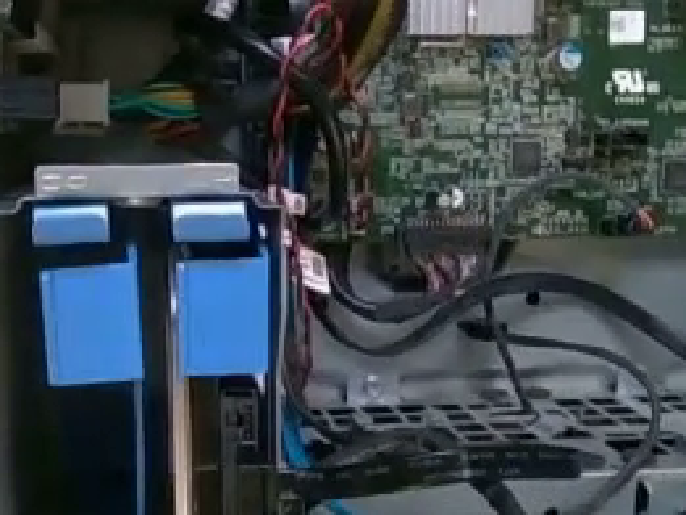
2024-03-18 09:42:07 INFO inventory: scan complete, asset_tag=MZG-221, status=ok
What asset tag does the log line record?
MZG-221
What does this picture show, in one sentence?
It shows the inside of a computer, with a circuit board, bundles of cables and a metal bay holding parts with bright plastic tabs.
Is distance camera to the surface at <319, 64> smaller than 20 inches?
yes
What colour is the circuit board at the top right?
Green
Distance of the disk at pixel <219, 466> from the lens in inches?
9.3
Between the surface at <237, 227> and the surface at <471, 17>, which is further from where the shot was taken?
surface at <471, 17>
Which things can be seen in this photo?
A circuit board, black cables, thin red wires, blue plastic tabs, a metal bracket and a slotted metal panel are in view.
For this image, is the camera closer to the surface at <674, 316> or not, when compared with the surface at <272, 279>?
no
